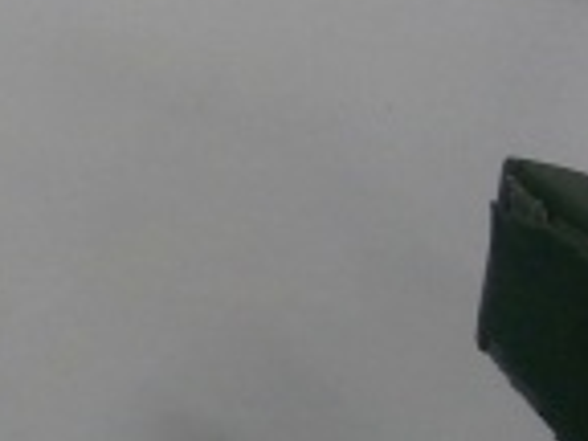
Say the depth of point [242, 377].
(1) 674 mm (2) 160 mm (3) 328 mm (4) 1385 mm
2
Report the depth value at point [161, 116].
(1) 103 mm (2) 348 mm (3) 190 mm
3
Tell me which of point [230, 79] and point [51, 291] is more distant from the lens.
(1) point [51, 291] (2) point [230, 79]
2
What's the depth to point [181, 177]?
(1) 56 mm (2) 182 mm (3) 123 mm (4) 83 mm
2
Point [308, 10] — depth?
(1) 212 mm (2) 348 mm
1
